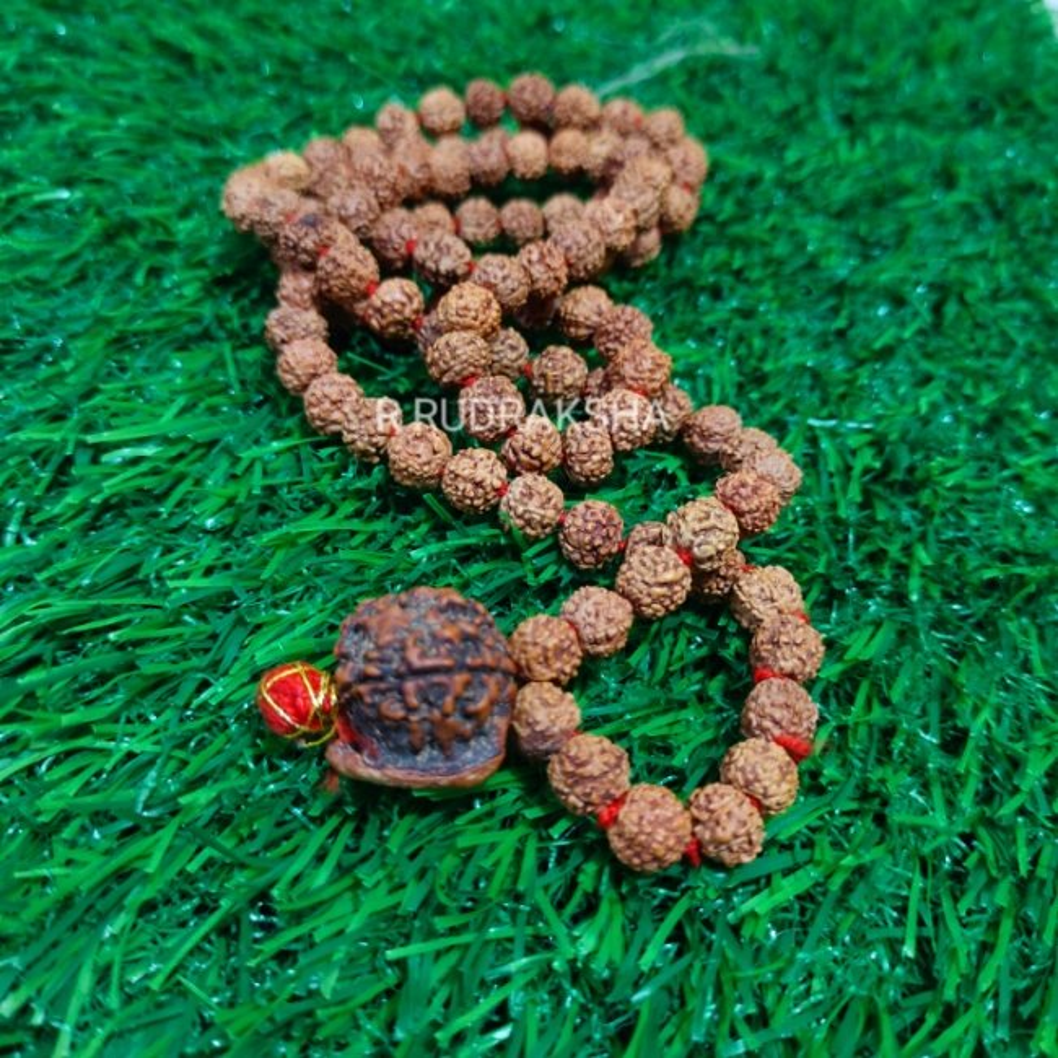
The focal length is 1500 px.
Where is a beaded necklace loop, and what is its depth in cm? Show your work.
Position in the image: (627, 399)
Endpoints: (399, 106), (744, 861)
Apparent span = √((744 - 399)² + (861 - 106)²) = 830 px
True span ≈ 10.0 cm
Distance = focal length × true span / apparent span = 1500 × 10.0 / 830 = 18.1 cm
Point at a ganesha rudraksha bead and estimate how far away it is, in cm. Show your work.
Position in the image: (422, 690)
Endpoints: (415, 785), (430, 588)
Apparent span = √((430 - 415)² + (785 - 588)²) = 198 px
True span ≈ 2.0 cm
Distance = focal length × true span / apparent span = 1500 × 2.0 / 198 = 15.2 cm
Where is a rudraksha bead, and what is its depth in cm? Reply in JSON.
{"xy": [650, 829], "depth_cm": 15.0}
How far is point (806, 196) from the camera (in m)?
0.216
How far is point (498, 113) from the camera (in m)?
0.214
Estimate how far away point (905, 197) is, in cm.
21.7
